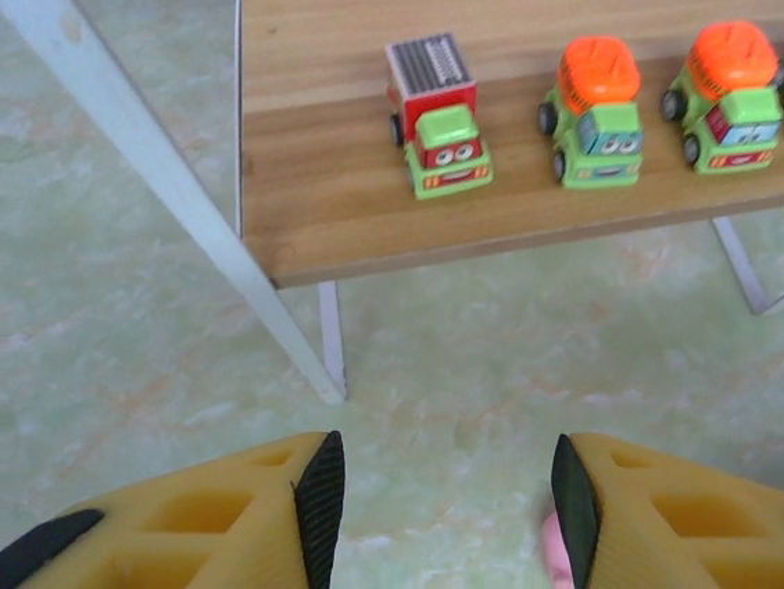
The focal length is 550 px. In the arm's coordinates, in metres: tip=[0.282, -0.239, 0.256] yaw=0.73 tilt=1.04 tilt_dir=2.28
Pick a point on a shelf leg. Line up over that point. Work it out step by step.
Shelf leg: at (38, 4)
Where the gripper would land: (433, 525)
Error right in the picture ~ -0.070 m
Error up in the picture ~ 0.056 m
Picture right, in the arm's axes = (cos(yaw), sin(yaw)) = (cos(0.73), sin(0.73)) = (0.745, 0.667)
Picture up, in the arm's axes = (-sin(yaw), cos(yaw)) = (-0.667, 0.745)
Move = error right * picture right + error up * picture up = -0.070 * (0.745, 0.667) + 0.056 * (-0.667, 0.745) = (-0.090, -0.005) m
Goal = tip + move = (0.282, -0.239) + (-0.090, -0.005) = (0.192, -0.244) m
Distance to move = sqrt((-0.090)**2 + (-0.005)**2) = 0.090 m
Lined up before moving (within 0.02 m)? 0.090 >= 0.02, so no
